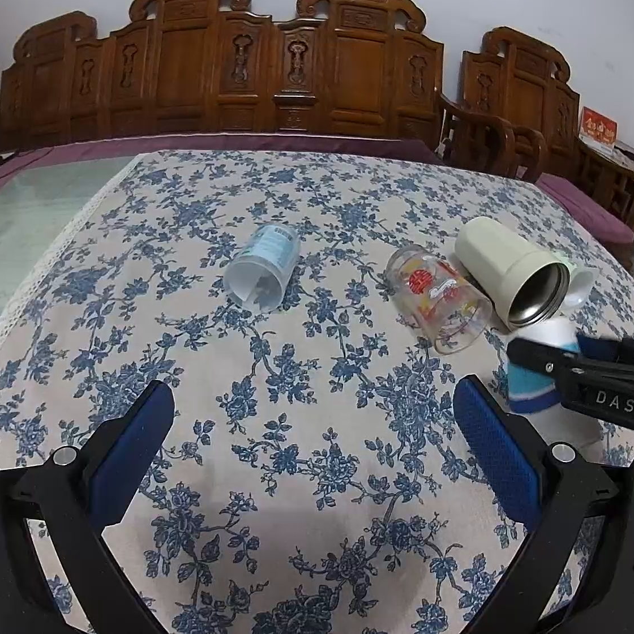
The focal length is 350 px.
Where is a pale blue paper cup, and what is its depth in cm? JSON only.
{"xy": [264, 266], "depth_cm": 30.2}
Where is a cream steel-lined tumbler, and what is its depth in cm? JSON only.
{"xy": [513, 271], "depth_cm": 30.1}
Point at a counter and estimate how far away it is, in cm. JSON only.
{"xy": [258, 407], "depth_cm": 24.7}
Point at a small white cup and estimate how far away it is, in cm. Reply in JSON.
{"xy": [581, 286], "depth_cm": 36.2}
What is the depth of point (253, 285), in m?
0.318
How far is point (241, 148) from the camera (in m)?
1.061
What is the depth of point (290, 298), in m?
0.344
